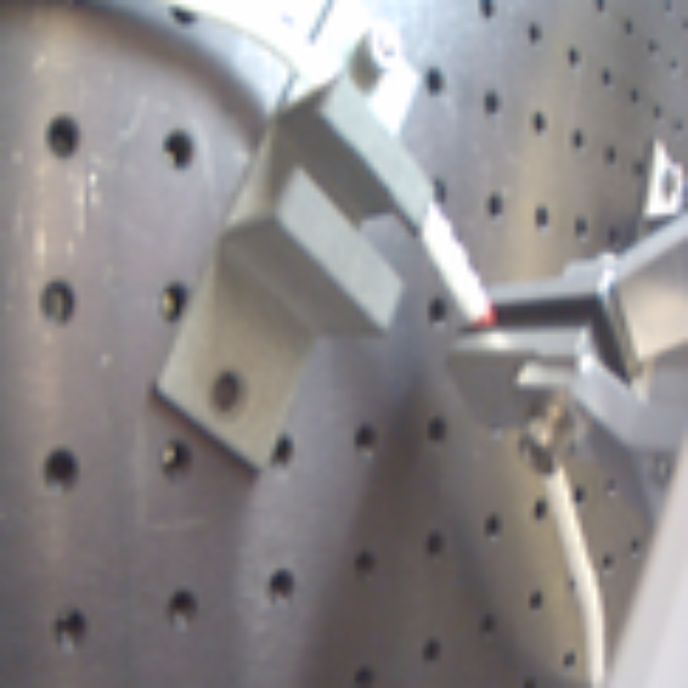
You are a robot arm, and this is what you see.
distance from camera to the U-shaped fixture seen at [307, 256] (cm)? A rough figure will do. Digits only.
11
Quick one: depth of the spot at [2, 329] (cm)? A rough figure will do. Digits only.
10
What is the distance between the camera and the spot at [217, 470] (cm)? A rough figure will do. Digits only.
12
